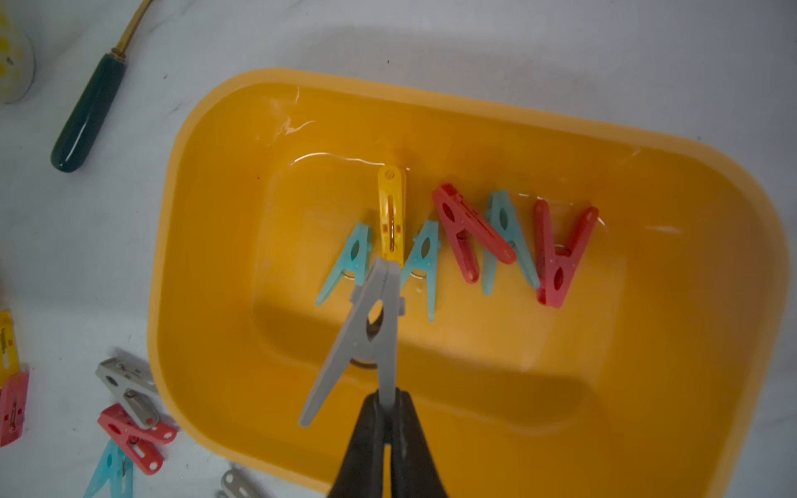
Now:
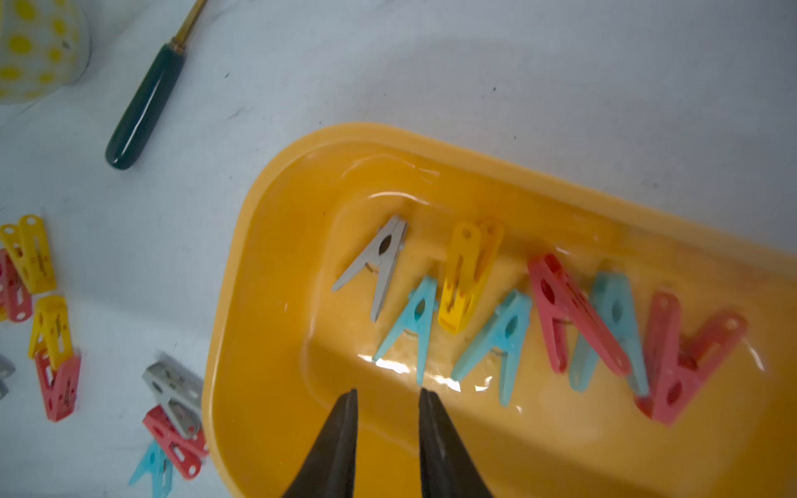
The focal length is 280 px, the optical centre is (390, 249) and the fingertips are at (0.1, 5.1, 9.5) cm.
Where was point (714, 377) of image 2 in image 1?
[583, 257]
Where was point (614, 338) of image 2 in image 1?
[504, 240]
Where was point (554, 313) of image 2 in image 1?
[456, 229]
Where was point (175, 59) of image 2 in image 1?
[116, 66]
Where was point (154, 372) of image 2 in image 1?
[107, 366]
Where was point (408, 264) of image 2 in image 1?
[340, 215]
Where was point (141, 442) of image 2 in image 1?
[98, 451]
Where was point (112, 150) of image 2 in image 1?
[57, 155]
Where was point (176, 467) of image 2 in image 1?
[137, 464]
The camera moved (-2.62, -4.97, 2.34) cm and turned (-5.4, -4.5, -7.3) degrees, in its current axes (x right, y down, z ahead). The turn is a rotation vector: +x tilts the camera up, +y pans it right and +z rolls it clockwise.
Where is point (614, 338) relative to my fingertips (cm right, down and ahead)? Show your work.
Same point in image 1: (504, 240)
Lens distortion: small
With the camera's turn undone = (504, 240) rotated by (5.4, 4.5, 7.3) degrees = (533, 229)
Disparity in y = 229 - 338 = -109 px
Pixels from centre = 229 - 249 = -20 px
Depth = (focal length · move down - pixels from centre · move ahead) / disparity = (280 · (-4.97) - (-20) · 2.34) / (-109) = (-1391.6 - (-46.8)) / (-109) = -1344.8 / (-109) = 12.3 cm
Right of the camera ≈ 9.9 cm
Down from the camera ≈ 3.7 cm
Offset = (right, down, depth) - fingertips = (9.9, 3.7, 12.3) - (0.1, 5.1, 9.5) = (9.8, -1.4, 2.8) cm
Would closing now pinch that exact spot? no
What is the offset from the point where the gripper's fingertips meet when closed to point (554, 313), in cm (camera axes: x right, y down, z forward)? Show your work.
Same point in image 1: (456, 229)
Lens distortion: small
With the camera's turn undone = (456, 229) rotated by (5.4, 4.5, 7.3) degrees = (484, 212)
Disparity in y = 212 - 313 = -101 px
Pixels from centre = 212 - 249 = -37 px
Depth = (focal length · move down - pixels from centre · move ahead) / disparity = (280 · (-4.97) - (-37) · 2.34) / (-101) = (-1391.6 - (-86.58)) / (-101) = -1305.02 / (-101) = 12.9 cm
Right of the camera ≈ 7.6 cm
Down from the camera ≈ 2.8 cm
Offset = (right, down, depth) - fingertips = (7.6, 2.8, 12.9) - (0.1, 5.1, 9.5) = (7.5, -2.3, 3.4) cm
Would closing now pinch that exact spot? no
